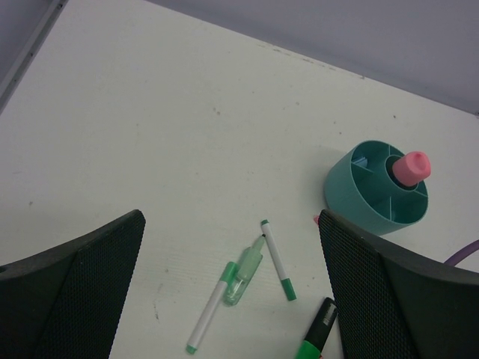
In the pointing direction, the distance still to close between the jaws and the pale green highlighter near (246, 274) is 9.3 cm.
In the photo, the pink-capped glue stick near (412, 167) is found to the right of the gripper.
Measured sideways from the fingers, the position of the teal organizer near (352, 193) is 17.1 cm right.
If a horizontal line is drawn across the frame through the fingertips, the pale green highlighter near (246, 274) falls below it.
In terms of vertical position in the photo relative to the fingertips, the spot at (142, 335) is further down.
